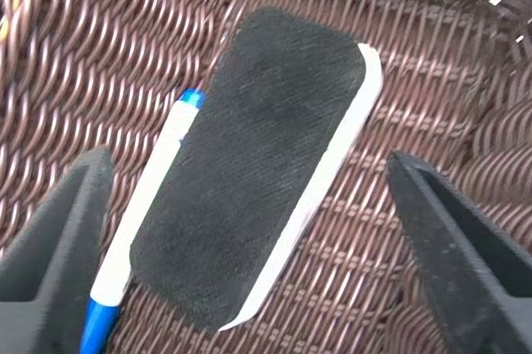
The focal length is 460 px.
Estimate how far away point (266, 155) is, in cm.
17.4
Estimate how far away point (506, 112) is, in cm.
16.8
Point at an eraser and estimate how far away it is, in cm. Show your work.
Pixel: (253, 166)
Edge pixels: (180, 310), (325, 26)
Span in pixels = √((325 - 180)² + (310 - 26)²) = 319 px
Real span ≈ 12.4 cm
Depth = focal length · real span / span in pixels = 460 · 12.4 / 319 = 17.9 cm
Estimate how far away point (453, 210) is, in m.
0.102
